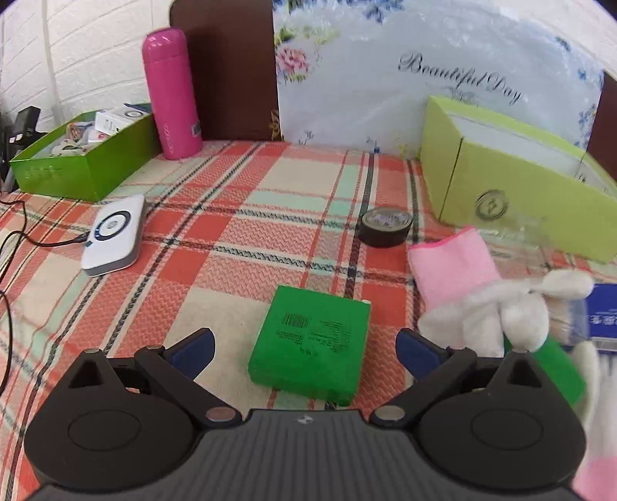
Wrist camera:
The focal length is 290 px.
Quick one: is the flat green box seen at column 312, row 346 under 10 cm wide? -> yep
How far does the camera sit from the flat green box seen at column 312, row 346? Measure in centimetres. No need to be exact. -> 15 cm
